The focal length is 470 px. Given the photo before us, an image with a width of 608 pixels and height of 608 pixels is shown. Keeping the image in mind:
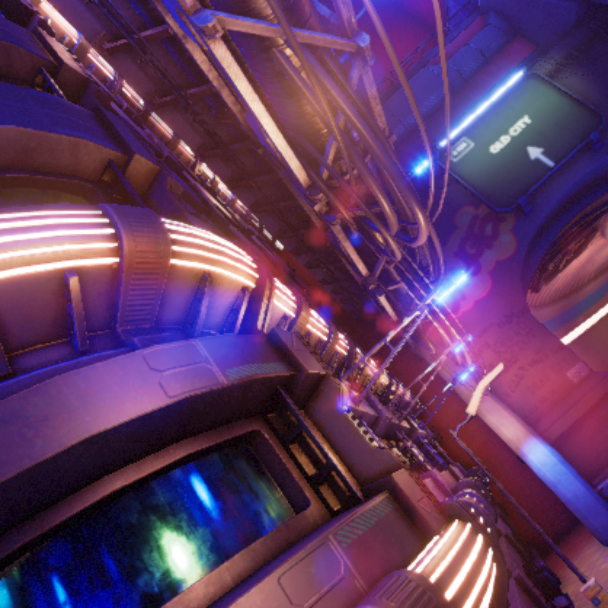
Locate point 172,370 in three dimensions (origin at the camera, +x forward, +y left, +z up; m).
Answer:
(4.59, 1.23, -0.63)

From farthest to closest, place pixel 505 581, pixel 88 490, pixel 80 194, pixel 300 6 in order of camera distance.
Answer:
pixel 80 194 > pixel 300 6 > pixel 505 581 > pixel 88 490

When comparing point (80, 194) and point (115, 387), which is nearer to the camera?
point (115, 387)

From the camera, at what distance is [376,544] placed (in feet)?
13.4

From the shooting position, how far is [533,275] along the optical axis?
1076 inches

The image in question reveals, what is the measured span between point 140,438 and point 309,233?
13.1 meters

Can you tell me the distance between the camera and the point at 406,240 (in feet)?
32.7

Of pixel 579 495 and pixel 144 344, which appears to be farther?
pixel 579 495

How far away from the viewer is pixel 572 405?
20.2 metres

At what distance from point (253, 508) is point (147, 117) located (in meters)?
18.2

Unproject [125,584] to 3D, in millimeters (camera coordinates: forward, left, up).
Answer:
(3935, 1426, -2283)

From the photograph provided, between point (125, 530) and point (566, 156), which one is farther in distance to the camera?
point (566, 156)

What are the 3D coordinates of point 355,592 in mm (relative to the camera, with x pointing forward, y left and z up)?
(3669, -428, -2310)

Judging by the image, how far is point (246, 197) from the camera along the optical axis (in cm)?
1491

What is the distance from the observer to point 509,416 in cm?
1889

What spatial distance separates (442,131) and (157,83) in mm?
23211

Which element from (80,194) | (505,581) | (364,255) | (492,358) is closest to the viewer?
(505,581)

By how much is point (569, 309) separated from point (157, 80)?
50.2 metres

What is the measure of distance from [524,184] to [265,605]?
82.8 feet

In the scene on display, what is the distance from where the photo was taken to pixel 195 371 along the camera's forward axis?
471 centimetres

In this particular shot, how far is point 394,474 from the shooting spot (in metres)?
4.95

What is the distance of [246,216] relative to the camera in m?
26.6

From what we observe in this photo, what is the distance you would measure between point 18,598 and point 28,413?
56.4 inches
